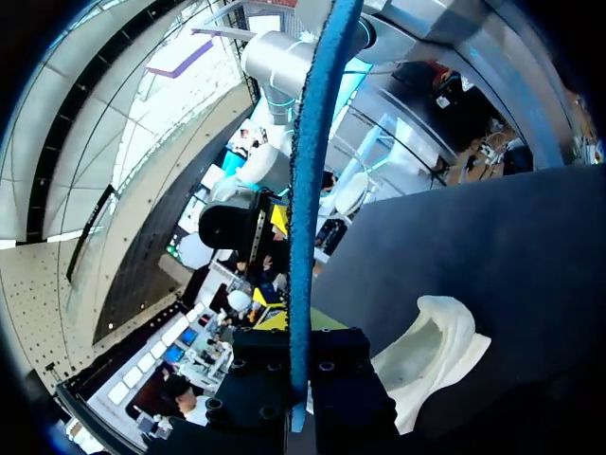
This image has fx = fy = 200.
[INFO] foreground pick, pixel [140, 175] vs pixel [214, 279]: pixel [140, 175]
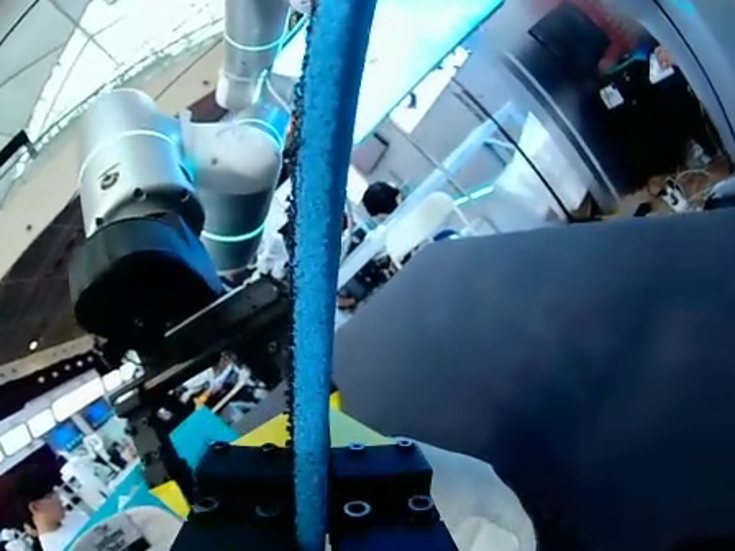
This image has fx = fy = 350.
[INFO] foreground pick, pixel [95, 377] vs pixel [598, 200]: pixel [598, 200]
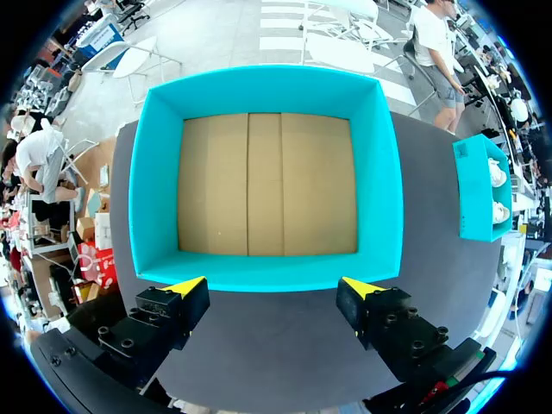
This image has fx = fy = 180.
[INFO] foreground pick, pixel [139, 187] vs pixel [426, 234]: pixel [139, 187]
